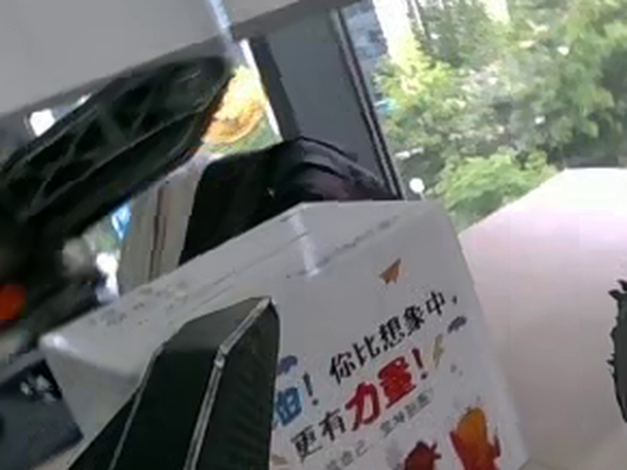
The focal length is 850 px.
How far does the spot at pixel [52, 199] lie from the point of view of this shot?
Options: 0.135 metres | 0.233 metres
0.233 metres
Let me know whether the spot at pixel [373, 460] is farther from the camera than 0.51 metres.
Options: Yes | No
No
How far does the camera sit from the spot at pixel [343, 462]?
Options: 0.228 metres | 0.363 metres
0.363 metres
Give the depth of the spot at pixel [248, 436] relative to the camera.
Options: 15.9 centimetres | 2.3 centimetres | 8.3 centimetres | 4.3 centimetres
8.3 centimetres
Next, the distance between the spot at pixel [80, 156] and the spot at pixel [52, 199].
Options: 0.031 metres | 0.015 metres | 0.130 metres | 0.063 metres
0.015 metres
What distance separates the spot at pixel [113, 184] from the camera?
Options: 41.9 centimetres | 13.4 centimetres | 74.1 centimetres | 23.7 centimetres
23.7 centimetres
